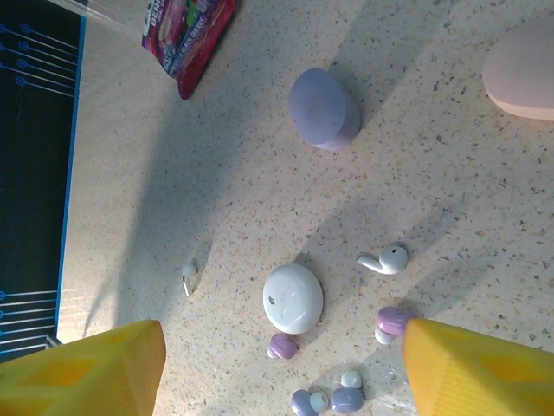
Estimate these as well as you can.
Someone wants to drag the snack packet to the closed lilac case at (323, 108). Do they drag it right or left in the picture?
a: left
b: right
b: right
To get to the round white case at (293, 297), which way along the depth axis does the snack packet move, closer to the camera or farther from it?
a: farther
b: closer
b: closer
right or left: gripper position relative to the earbuds in the photo?
a: right
b: left
b: left
i need to know: does the snack packet go farther from the camera or closer to the camera when it's moved to the white earbud?
a: closer
b: farther
a: closer
In this photo, would you say the earbuds is down or up from the snack packet?
a: down
b: up
a: down
The earbuds is fixed in place. Closer to the camera or farther from it: which way does the snack packet have to go to reach it?
a: farther
b: closer
b: closer
Straight-line check: does the lilac bud lie more than 69 millimetres from the fingertips?
a: No
b: Yes
b: Yes
I'm trying to figure out the layout here. Is the round white case at (293, 297) on the left or the right of the snack packet in the photo?
a: left
b: right
b: right
